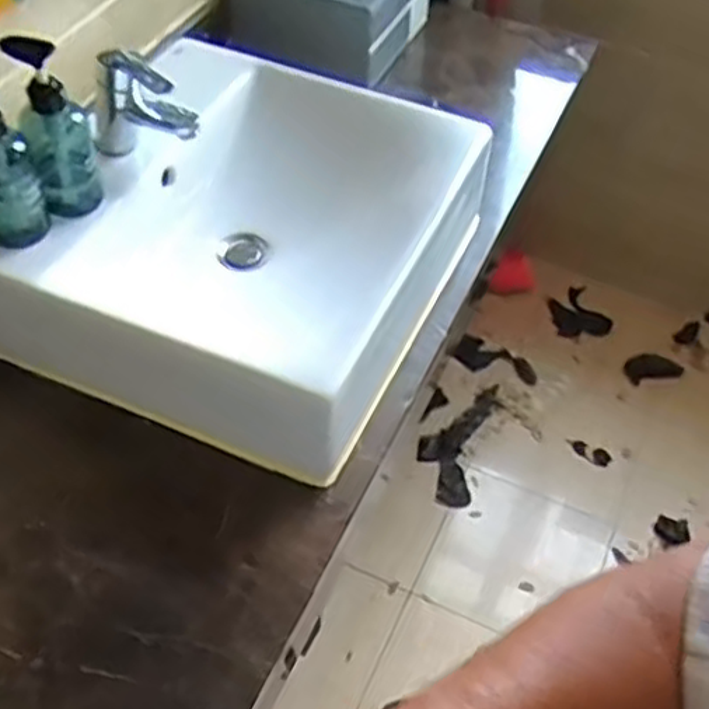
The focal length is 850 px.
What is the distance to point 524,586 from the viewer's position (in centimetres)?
150.9

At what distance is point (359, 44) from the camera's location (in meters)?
1.230

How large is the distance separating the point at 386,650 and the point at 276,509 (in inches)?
27.79

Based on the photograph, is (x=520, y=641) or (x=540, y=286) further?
(x=540, y=286)

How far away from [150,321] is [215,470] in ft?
0.759

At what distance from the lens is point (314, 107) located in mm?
1016

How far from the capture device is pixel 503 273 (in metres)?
1.850

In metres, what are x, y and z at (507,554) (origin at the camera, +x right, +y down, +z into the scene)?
(0.282, 0.367, 1.545)

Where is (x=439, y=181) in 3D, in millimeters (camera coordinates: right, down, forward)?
(103, -209, 1036)

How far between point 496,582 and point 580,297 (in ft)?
2.317

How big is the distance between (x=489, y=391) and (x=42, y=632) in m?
1.168

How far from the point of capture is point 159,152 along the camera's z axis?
98.2cm

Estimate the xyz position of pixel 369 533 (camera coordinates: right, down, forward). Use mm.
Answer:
(27, 328, 1545)

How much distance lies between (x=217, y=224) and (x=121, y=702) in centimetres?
54.4

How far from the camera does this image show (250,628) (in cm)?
75.1

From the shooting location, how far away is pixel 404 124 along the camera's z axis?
101.6cm

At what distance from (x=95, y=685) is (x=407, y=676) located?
0.765 metres

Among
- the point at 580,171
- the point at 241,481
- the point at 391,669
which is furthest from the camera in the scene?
the point at 580,171

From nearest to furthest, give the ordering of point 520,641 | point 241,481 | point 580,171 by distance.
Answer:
point 520,641 → point 241,481 → point 580,171

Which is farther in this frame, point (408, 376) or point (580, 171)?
point (580, 171)

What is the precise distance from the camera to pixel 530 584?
1.505 meters

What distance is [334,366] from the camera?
104.7cm

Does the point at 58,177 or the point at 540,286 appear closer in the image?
the point at 58,177
